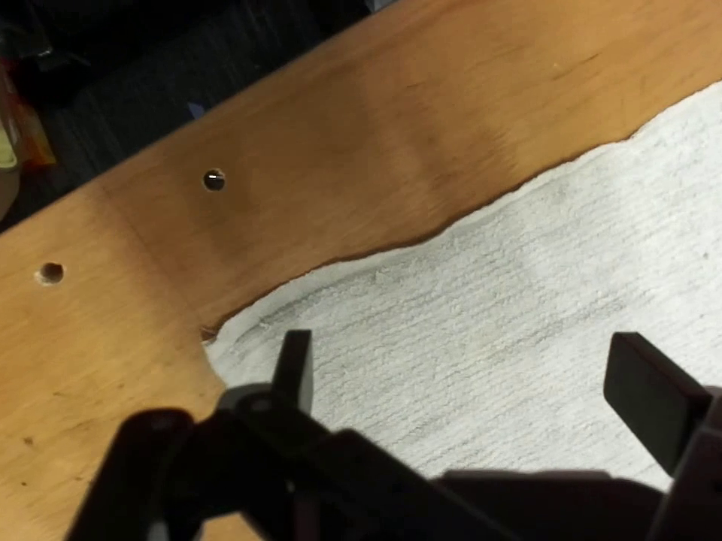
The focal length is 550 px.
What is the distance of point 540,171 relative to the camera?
274 mm

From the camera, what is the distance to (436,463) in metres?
0.303

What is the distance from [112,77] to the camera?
1039 millimetres

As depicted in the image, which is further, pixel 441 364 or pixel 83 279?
pixel 441 364

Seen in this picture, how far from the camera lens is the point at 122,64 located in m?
1.038

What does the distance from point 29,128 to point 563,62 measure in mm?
989

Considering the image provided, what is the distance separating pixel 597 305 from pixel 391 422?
0.420 feet

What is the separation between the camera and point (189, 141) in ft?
0.777

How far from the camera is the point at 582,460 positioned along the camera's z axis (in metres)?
0.323

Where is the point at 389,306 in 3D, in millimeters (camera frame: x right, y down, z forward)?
(14, 18, 275)

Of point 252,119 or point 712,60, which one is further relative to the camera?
point 712,60

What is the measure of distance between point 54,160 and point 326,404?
0.957 meters

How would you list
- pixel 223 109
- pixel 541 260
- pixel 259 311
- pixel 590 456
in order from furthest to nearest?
pixel 590 456 > pixel 541 260 > pixel 259 311 > pixel 223 109

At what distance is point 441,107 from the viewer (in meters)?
0.255

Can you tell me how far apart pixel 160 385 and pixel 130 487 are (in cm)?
18.4

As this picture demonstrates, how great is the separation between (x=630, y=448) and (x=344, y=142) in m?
0.246

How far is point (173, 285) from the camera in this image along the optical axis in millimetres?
251

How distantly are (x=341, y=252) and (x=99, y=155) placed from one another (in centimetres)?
97.3

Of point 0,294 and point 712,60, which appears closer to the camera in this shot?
point 0,294

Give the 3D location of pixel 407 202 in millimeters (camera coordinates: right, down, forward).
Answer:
(22, -33, 264)

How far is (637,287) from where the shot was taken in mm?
302

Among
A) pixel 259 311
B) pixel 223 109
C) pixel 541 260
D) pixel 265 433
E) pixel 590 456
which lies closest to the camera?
pixel 265 433

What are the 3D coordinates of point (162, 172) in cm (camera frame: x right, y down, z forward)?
(-8.6, -4.2, 23.8)
